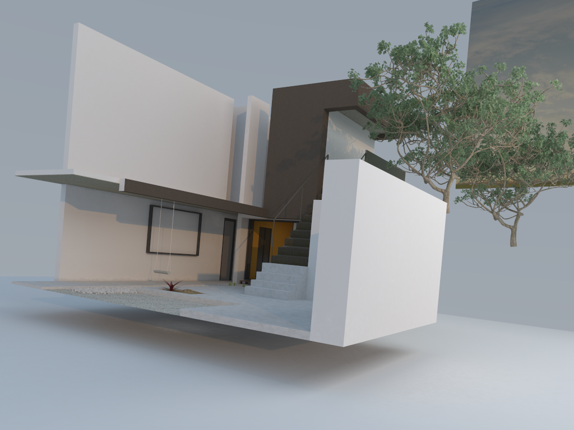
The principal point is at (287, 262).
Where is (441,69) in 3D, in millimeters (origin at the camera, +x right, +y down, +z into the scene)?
(3034, -3764, 9689)

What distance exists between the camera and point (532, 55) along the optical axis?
21589 mm

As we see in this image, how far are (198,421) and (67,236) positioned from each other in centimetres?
780

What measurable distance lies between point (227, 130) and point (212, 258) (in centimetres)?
410

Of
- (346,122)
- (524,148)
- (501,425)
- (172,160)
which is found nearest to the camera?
(501,425)

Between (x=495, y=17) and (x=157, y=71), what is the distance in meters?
17.4

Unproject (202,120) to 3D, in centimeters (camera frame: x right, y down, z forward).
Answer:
(-249, -419, 1462)

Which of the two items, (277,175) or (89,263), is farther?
(277,175)

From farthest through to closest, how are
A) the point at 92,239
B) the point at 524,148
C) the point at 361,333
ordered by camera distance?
the point at 524,148
the point at 92,239
the point at 361,333

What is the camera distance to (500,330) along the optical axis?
48.6 ft

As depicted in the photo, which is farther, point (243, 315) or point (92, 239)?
point (92, 239)

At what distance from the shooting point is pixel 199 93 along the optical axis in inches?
568

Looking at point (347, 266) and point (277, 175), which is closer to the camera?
point (347, 266)

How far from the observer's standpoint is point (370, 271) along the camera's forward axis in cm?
673

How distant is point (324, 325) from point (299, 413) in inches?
50.6

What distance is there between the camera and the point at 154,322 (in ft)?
35.3

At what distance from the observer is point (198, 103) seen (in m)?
14.4

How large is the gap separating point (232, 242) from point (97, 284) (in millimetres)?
5862

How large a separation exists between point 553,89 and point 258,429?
853 inches

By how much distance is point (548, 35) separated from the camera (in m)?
21.1

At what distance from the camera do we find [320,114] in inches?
532

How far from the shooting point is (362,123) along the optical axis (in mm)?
15235

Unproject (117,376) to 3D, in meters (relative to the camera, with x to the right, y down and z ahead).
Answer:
(-2.16, 1.47, 6.32)
